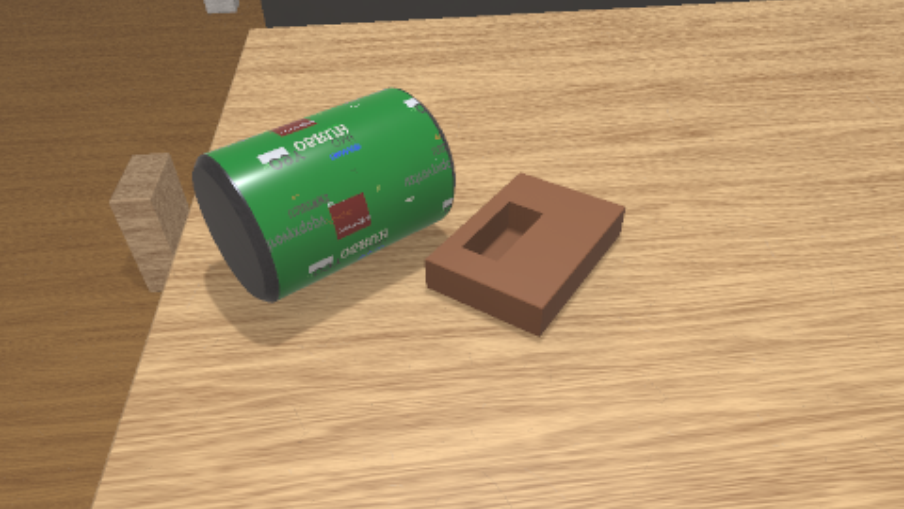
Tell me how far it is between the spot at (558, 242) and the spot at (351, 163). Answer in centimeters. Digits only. 10.8
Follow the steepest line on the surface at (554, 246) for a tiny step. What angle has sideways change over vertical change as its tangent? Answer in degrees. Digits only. 90
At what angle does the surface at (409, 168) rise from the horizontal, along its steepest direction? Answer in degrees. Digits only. 62
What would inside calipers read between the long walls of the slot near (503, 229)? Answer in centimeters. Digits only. 2.1
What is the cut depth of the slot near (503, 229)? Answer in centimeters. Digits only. 1.7
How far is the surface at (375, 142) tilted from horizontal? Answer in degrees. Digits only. 35
